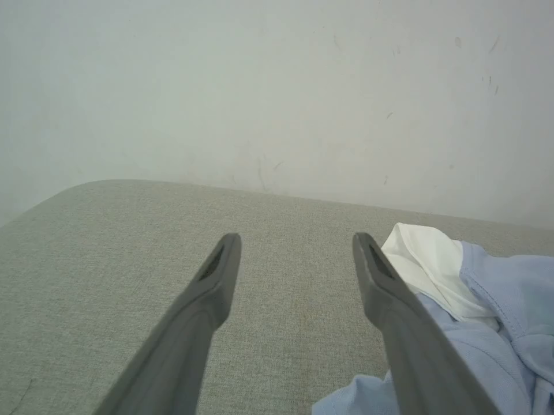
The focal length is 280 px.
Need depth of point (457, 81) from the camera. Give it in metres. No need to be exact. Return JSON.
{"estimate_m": 0.47}
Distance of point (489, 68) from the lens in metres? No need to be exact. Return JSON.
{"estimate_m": 0.45}
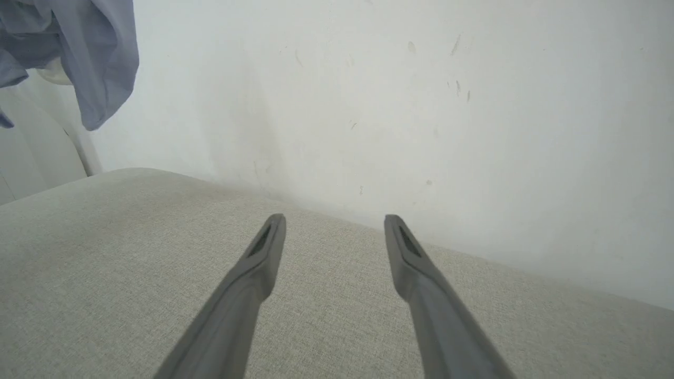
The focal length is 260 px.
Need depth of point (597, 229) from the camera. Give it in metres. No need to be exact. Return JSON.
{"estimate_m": 0.39}
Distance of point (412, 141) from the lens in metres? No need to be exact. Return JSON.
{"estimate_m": 0.46}
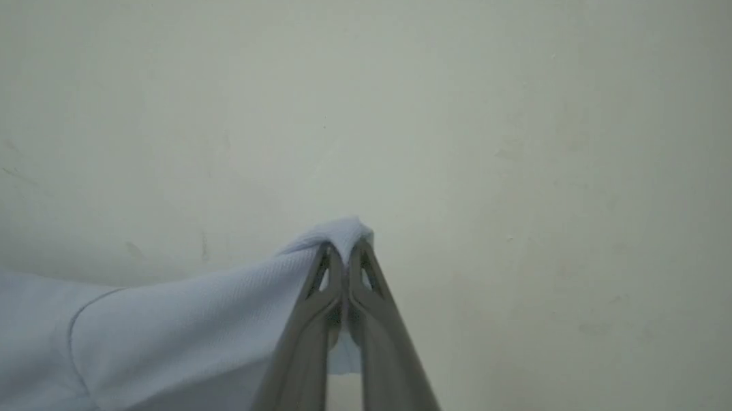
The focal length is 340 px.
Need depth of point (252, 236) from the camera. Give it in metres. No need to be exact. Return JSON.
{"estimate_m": 0.24}
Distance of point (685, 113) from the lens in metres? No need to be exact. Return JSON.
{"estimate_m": 0.19}
